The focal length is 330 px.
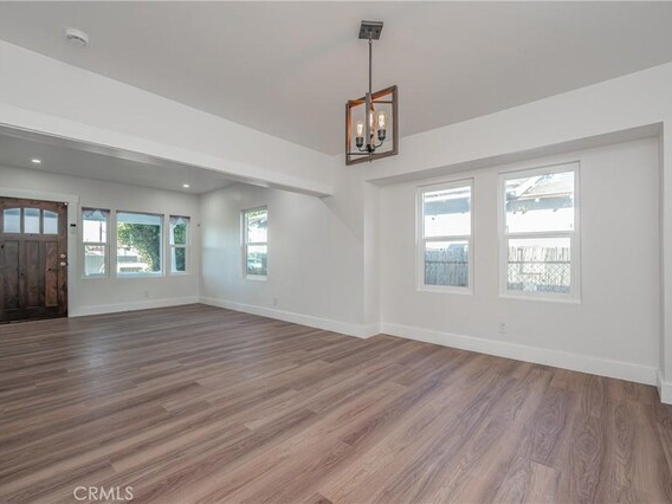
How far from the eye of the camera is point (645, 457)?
77.4 inches

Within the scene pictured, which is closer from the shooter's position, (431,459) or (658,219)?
(431,459)

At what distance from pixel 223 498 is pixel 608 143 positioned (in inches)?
170

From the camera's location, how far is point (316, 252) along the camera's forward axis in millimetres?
5509

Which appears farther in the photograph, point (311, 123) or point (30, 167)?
point (30, 167)

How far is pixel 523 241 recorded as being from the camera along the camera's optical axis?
12.6ft

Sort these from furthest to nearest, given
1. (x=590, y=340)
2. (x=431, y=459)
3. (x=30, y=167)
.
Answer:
(x=30, y=167) > (x=590, y=340) > (x=431, y=459)

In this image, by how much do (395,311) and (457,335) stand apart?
3.21 feet

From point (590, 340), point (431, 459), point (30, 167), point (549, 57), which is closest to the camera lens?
point (431, 459)

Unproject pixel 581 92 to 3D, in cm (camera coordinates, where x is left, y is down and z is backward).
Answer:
(-232, -151, -308)

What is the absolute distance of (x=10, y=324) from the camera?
5621 millimetres

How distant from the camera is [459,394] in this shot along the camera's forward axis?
286 centimetres

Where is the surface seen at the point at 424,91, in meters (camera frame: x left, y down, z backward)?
(-0.85, -1.55, -3.16)

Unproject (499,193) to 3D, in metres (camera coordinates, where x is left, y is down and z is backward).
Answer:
(-2.00, -0.71, -3.97)

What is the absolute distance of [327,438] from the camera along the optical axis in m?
2.18

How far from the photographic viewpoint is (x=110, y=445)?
208cm

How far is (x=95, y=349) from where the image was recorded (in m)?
4.18

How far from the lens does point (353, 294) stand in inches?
195

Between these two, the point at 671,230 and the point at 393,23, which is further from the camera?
the point at 671,230

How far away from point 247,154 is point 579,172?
374 cm

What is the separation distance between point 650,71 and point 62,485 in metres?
5.08

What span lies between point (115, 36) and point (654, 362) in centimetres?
534

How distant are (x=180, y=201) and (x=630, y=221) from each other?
8254 millimetres
